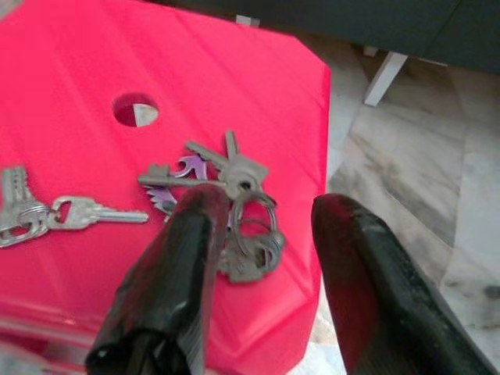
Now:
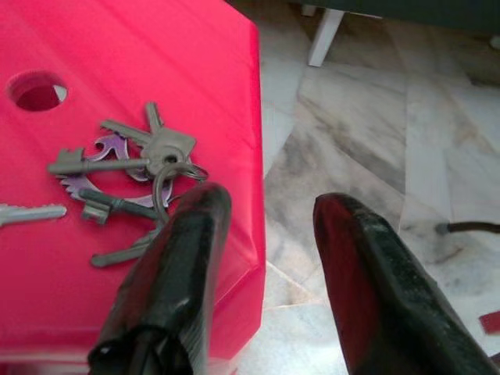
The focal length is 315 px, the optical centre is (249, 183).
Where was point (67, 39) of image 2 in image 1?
[164, 67]
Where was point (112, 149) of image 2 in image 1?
[193, 169]
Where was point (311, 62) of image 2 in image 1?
[367, 101]
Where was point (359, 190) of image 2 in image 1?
[404, 236]
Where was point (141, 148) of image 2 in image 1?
[219, 171]
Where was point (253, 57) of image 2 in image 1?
[324, 98]
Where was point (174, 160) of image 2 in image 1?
[248, 186]
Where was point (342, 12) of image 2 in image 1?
[405, 57]
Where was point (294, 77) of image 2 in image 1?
[348, 114]
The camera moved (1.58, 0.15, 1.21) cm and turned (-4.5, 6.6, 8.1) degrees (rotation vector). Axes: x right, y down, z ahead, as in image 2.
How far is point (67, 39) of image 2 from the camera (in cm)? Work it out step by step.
Match in image 1: (164, 67)
Lens distortion: small
With the camera's turn undone = (164, 67) rotated by (4.5, -6.6, -8.1) degrees = (101, 49)
Shift in x = 101 - 67 = 34 px
Pixels from centre = 101 - 249 = -148 px
Depth = (focal length * move right - pixels from centre * move ahead) / shift = (315 * 1.58 - (-148) * 1.21) / 34 = (497.7 - (-179.08)) / 34 = 676.78 / 34 = 19.9 cm
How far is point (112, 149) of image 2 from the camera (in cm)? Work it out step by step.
Match in image 1: (193, 169)
Lens distortion: small
With the camera's turn undone = (193, 169) rotated by (4.5, -6.6, -8.1) degrees = (151, 154)
Shift in x = 151 - 112 = 39 px
Pixels from centre = 151 - 249 = -98 px
Depth = (focal length * move right - pixels from centre * move ahead) / shift = (315 * 1.58 - (-98) * 1.21) / 39 = (497.7 - (-118.58)) / 39 = 616.28 / 39 = 15.8 cm
